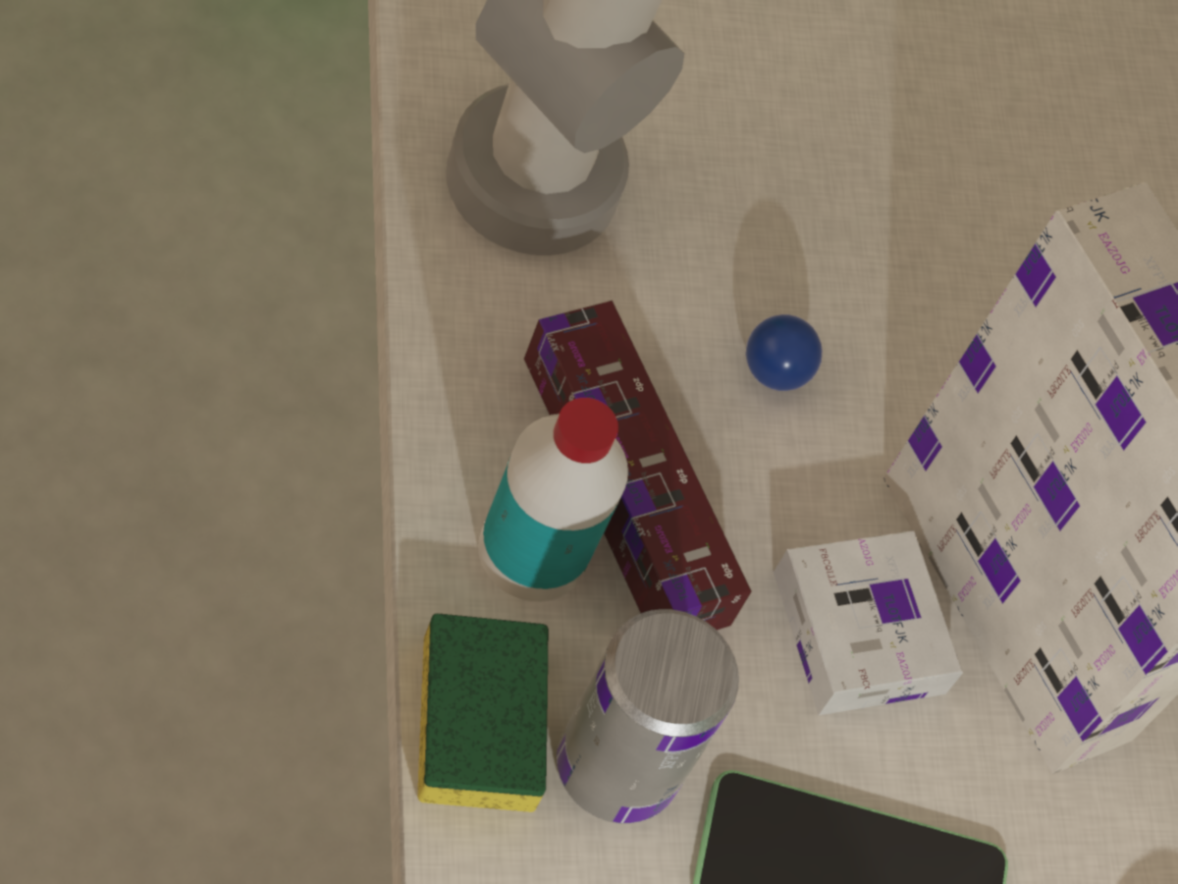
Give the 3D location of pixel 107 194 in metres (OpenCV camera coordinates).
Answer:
(-0.425, -0.218, 2.413)

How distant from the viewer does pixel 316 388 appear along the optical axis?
7.753ft

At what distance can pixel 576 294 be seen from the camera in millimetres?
1542

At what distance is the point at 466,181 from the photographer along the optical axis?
1.524 m

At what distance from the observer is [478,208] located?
1.527 m

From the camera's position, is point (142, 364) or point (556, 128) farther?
point (142, 364)

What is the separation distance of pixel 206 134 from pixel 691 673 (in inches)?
50.76

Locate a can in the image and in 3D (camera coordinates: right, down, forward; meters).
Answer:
(647, 715), at (0.027, 0.129, 1.287)

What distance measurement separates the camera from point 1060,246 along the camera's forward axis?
1.301 m

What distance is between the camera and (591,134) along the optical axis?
57.04 inches

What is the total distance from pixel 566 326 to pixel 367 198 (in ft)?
3.357

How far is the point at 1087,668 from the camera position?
54.87 inches

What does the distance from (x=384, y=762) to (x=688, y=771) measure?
88.7 cm

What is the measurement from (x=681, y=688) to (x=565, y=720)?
5.12 inches

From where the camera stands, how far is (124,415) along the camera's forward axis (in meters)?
2.310

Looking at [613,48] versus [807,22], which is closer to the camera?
[613,48]

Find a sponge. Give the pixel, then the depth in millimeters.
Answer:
(484, 713), 1373 millimeters

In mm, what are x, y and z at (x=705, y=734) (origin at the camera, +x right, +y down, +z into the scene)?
(55, 139, 1299)
